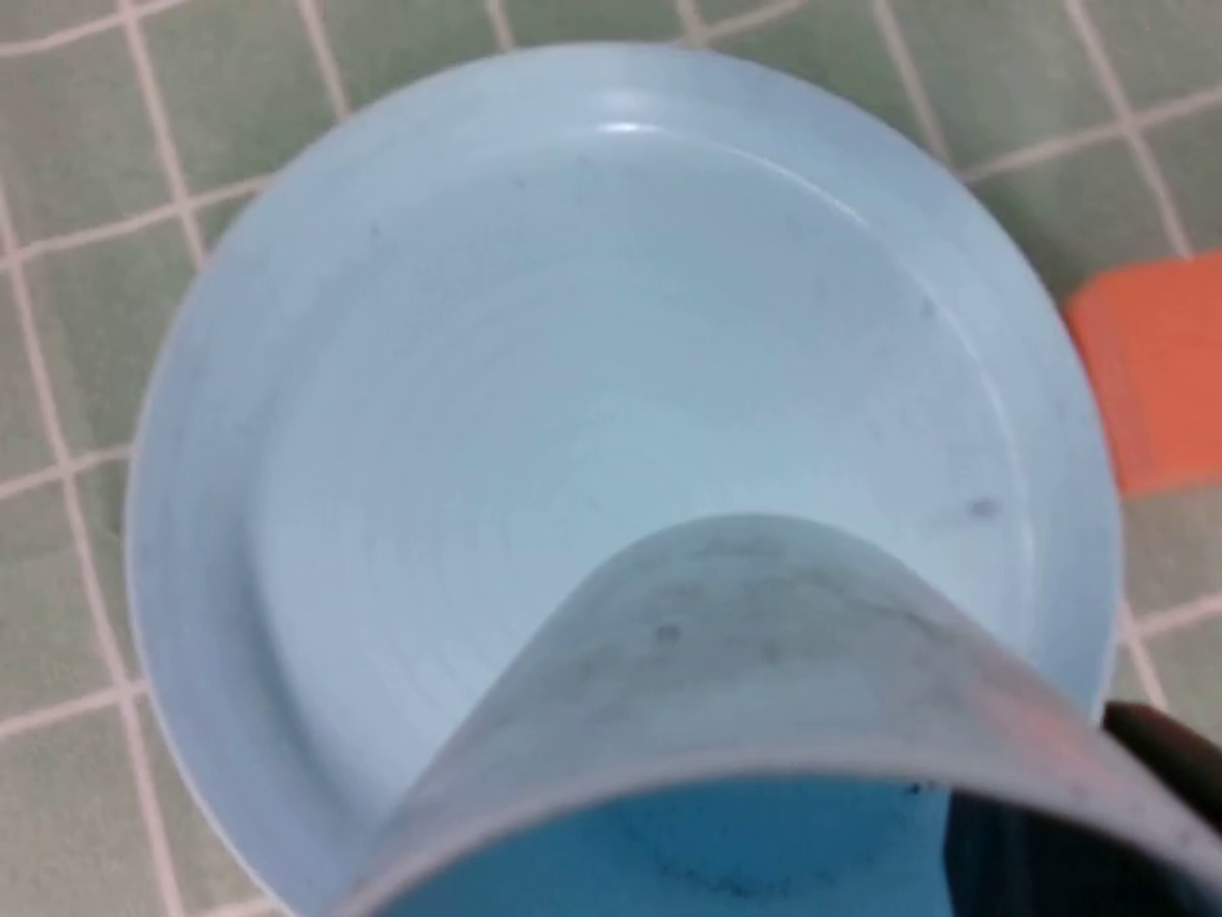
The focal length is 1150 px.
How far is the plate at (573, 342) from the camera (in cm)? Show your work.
Real size: about 19.9 cm
Opposite edges: (129, 556), (1057, 316)
Size in the image = sqrt((1057 - 129)^2 + (556 - 316)^2) = 959 px
Depth = focal length * real size / size in the image = 1150 * 19.9 / 959 = 23.9 cm
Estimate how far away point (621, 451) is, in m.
0.249
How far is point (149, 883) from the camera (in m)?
0.249
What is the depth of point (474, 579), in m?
0.247
